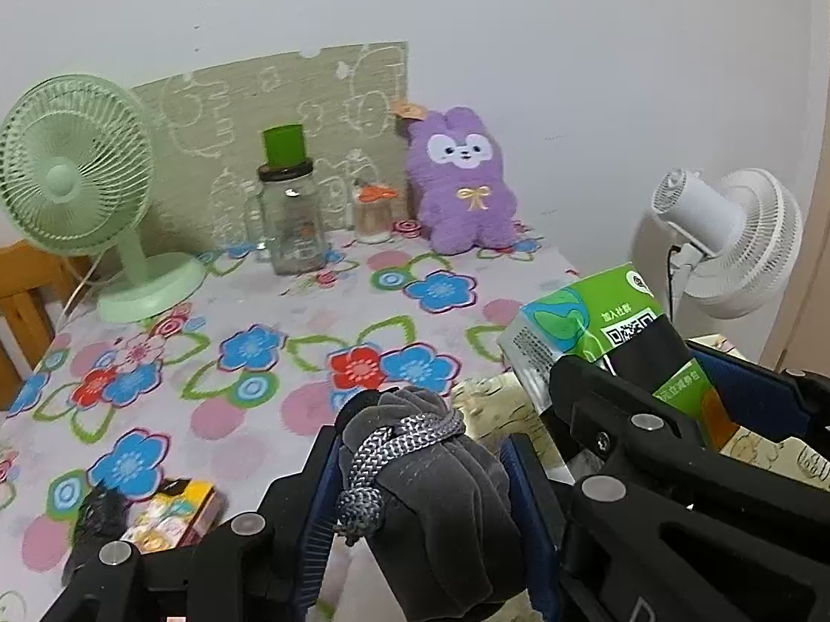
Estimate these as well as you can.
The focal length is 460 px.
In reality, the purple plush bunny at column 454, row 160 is twelve centimetres wide.
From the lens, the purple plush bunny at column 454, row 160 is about fifty-eight centimetres away.
